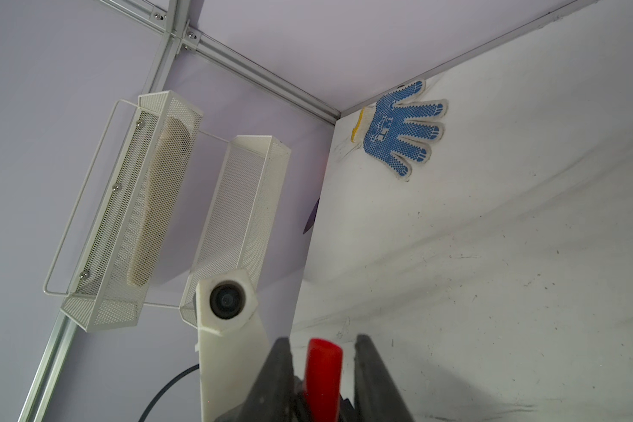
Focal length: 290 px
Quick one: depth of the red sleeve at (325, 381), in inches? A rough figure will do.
3

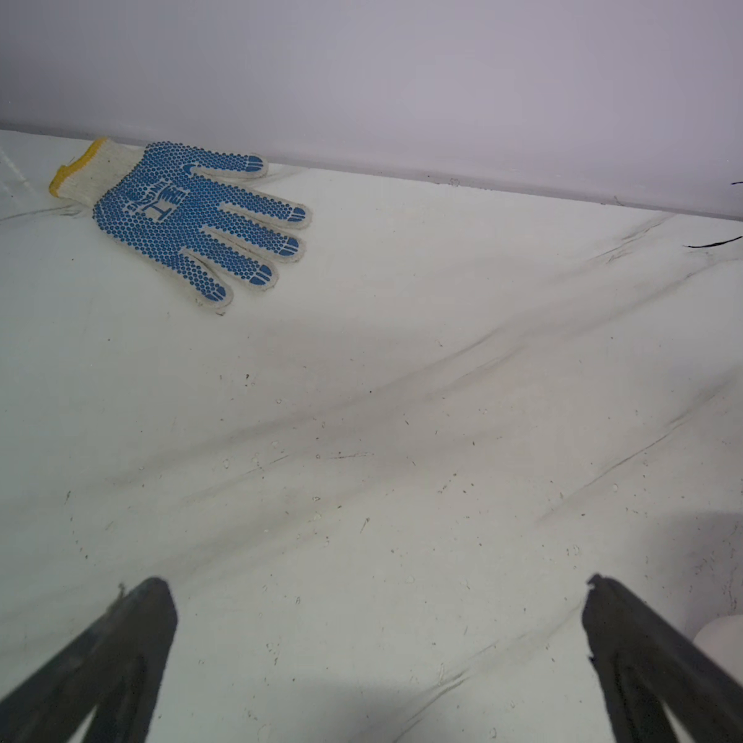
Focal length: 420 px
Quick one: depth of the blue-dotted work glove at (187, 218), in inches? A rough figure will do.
14

